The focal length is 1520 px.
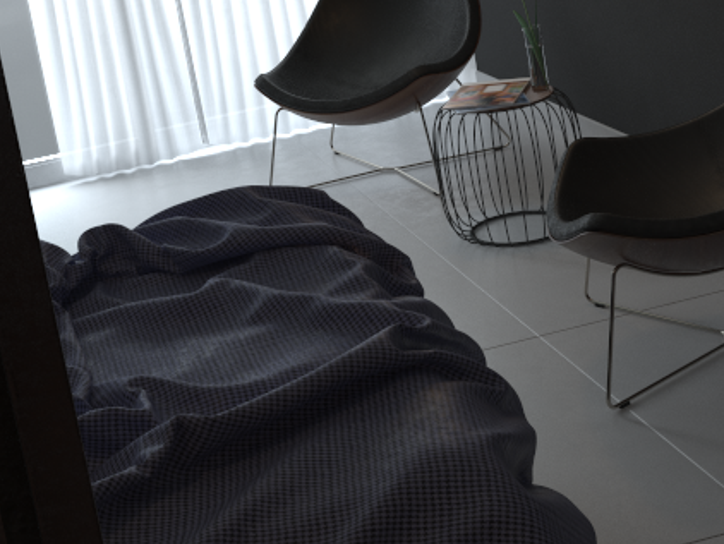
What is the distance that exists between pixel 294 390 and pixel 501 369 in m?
1.48

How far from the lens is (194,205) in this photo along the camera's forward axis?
3.43 meters

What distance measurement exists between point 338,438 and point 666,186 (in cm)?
179

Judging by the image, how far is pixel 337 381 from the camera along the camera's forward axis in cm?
253

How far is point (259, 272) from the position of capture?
3.11 m

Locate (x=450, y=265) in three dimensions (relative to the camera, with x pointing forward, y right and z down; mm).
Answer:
(4677, 262, -25)

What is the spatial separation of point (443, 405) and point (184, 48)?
4.02 meters

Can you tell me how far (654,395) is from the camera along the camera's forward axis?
3.65 metres

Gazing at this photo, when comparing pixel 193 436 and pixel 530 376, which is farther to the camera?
pixel 530 376

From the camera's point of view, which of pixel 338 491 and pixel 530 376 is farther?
pixel 530 376

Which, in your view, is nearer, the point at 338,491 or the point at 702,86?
the point at 338,491

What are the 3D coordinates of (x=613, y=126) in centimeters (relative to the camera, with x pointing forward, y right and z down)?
(544, 87, -51)

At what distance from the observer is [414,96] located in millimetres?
5278

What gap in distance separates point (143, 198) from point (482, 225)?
5.11 ft

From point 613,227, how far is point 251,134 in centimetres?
324

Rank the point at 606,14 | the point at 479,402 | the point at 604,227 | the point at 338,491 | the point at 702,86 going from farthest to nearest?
the point at 606,14, the point at 702,86, the point at 604,227, the point at 479,402, the point at 338,491

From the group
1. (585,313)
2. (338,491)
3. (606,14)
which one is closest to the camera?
(338,491)

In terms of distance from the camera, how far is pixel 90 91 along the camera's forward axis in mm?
6219

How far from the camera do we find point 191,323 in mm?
2982

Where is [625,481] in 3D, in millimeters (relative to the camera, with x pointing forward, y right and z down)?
(3296, 531, 420)

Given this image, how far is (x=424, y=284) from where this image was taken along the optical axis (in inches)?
179

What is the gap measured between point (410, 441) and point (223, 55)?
418cm

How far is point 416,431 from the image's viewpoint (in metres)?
2.42
